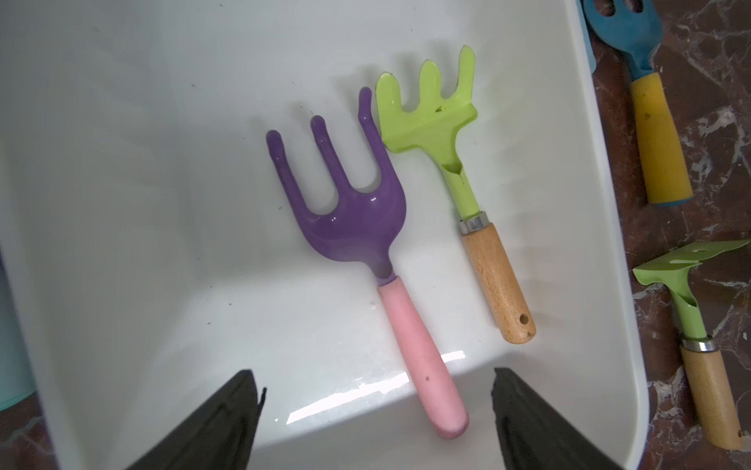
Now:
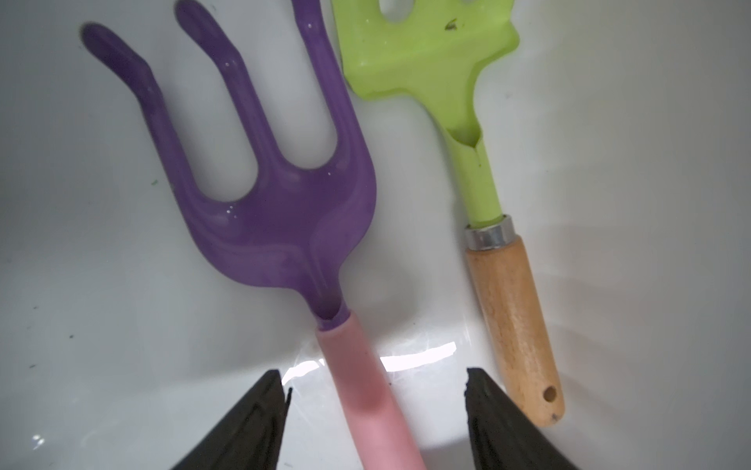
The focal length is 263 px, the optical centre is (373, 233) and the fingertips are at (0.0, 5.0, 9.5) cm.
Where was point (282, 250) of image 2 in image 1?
[354, 240]
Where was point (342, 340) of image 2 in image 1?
[393, 291]
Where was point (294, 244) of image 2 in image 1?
[361, 236]
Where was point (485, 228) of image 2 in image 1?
[471, 219]
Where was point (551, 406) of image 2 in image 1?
[526, 327]
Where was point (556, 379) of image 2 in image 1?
[526, 310]
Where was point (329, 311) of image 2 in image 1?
[385, 274]
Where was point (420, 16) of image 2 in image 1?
[422, 107]
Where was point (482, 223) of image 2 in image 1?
[468, 216]
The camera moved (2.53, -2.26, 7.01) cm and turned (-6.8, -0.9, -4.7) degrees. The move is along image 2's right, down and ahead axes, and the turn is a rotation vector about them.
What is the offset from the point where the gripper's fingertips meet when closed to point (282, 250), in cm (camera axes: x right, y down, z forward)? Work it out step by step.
Same point in image 1: (354, 240)
Lens distortion: small
With the camera's turn undone = (354, 240) rotated by (6.8, 0.9, 4.7) degrees = (359, 207)
Shift in x = 359 - 282 = 77 px
Pixels from centre = 359 - 373 = -14 px
Depth = (focal length · move right - pixels from centre · move ahead) / shift = (263 · 2.53 - (-14) · 7.01) / 77 = (665.39 - (-98.14)) / 77 = 763.53 / 77 = 9.9 cm
Right of the camera = (x - centre x) · depth / focal length = (282 - 373) · 9.9 / 263 = -3.4 cm
Down from the camera = (y - centre y) · depth / focal length = (250 - 233) · 9.9 / 263 = 0.6 cm
Offset = (right, down, depth) - fingertips = (-3.4, 0.6, 9.9) - (0.0, 5.0, 9.5) = (-3.4, -4.4, 0.4) cm
Between the fingers? no
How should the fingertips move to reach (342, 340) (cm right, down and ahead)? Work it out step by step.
Same point in image 1: (393, 291)
Lens distortion: small
With the camera's turn undone = (393, 291) rotated by (6.8, 0.9, 4.7) degrees = (393, 261)
Shift in y = 261 - 340 = -79 px
Pixels from centre = 261 - 233 = 28 px
Depth = (focal length · move down - pixels from centre · move ahead) / shift = (263 · (-2.26) - 28 · 7.01) / (-79) = (-594.38 - 196.28) / (-79) = -790.66 / (-79) = 10.0 cm
Right of the camera ≈ -1.2 cm
Down from the camera ≈ 3.8 cm
Offset = (right, down, depth) - fingertips = (-1.2, 3.8, 10.0) - (0.0, 5.0, 9.5) = (-1.2, -1.2, 0.5) cm
Between the fingers? maybe
